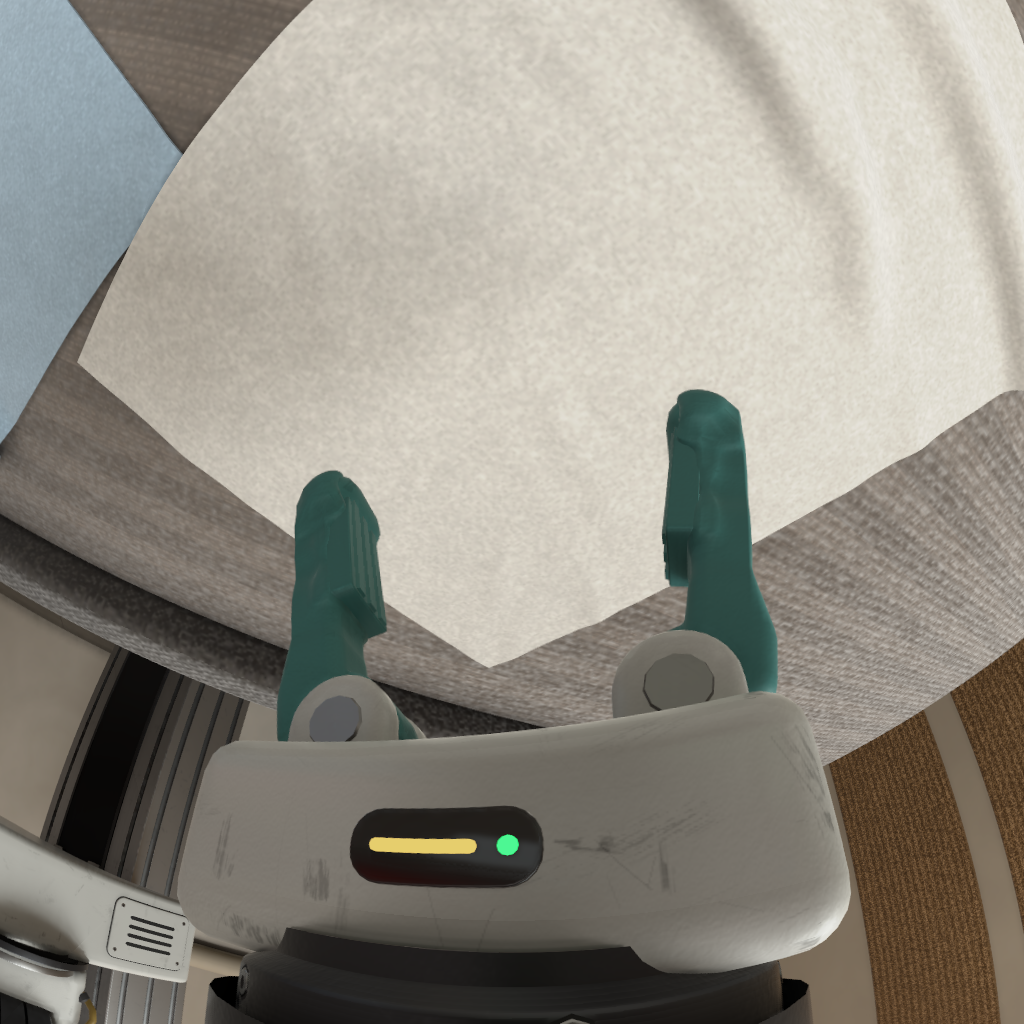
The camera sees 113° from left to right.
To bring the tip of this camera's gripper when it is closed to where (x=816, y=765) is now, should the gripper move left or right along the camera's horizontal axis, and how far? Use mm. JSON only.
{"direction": "right", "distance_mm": 28}

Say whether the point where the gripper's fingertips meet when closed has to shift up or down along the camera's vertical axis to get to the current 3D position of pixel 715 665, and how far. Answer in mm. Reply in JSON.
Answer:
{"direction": "down", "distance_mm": 31}

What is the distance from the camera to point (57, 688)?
1.203 m

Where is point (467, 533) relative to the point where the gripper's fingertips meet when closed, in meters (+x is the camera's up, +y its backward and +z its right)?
(-0.022, -0.143, -0.023)

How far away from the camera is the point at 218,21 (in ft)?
0.336

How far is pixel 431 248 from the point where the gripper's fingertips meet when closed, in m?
0.101

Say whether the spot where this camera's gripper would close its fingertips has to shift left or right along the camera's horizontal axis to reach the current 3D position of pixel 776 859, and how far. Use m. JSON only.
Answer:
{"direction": "right", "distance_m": 0.022}

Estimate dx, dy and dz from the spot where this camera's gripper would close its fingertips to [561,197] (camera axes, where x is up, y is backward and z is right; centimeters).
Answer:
(9.7, -3.4, 1.7)

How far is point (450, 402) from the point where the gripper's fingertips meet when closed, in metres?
0.101

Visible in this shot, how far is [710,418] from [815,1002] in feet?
5.312

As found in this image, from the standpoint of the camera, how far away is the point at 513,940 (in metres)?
0.033

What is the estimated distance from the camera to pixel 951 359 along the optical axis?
7.24 inches

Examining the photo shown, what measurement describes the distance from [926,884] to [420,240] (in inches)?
58.67

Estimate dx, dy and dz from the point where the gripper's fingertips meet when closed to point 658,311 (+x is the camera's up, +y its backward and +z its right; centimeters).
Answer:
(6.6, -6.2, 5.6)

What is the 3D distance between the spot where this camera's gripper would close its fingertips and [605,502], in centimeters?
13.5

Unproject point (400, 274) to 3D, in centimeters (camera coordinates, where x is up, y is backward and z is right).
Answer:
(8.8, -17.6, -4.1)

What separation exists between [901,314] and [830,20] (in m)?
0.129

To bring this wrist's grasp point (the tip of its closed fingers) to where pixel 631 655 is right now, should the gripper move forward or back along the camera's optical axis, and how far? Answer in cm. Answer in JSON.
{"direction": "back", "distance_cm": 5.5}

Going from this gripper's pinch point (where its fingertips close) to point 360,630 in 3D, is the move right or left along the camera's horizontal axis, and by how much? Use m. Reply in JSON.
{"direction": "left", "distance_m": 0.030}

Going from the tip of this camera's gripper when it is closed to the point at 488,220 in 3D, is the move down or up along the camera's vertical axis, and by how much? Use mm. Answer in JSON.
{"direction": "up", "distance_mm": 91}
